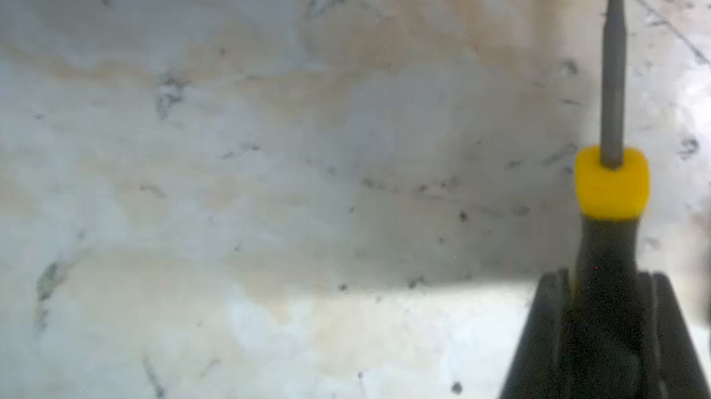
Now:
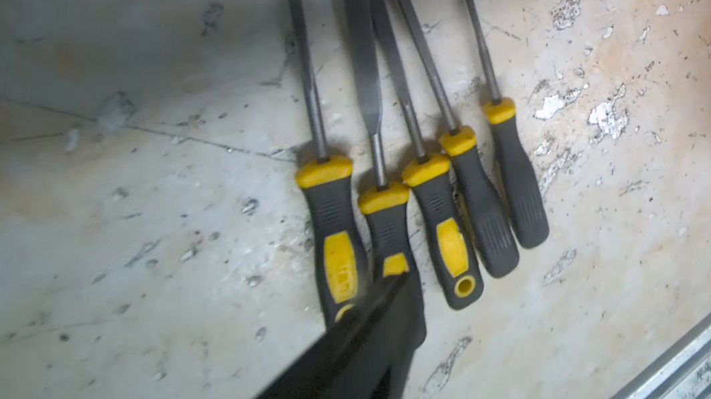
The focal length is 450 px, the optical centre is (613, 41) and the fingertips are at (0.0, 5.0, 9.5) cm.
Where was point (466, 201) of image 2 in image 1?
out of view
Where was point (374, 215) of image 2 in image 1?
out of view
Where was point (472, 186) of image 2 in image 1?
out of view
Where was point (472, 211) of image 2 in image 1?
out of view
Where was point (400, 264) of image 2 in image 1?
out of view
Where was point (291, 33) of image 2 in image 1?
out of view
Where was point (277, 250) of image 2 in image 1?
[690, 217]
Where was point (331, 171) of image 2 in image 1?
out of view
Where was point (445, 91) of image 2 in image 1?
out of view
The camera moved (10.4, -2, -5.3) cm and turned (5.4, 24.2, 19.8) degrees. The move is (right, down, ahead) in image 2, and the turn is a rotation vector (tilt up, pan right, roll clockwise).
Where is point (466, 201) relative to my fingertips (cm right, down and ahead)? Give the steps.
Match in image 1: out of view, so can't triangulate
Estimated depth ~ 17.5 cm
Right of the camera ~ -5.7 cm
Down from the camera ~ 5.9 cm
Offset = (right, down, depth) - fingertips = (-5.7, 5.9, 17.5) - (0.0, 5.0, 9.5) = (-5.7, 0.9, 8.0) cm
Between the fingers? no
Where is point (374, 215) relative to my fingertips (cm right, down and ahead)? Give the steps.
Match in image 1: out of view, so can't triangulate
Estimated depth ~ 16.0 cm
Right of the camera ~ -8.5 cm
Down from the camera ~ 5.8 cm
Offset = (right, down, depth) - fingertips = (-8.5, 5.8, 16.0) - (0.0, 5.0, 9.5) = (-8.5, 0.8, 6.5) cm
Between the fingers? no
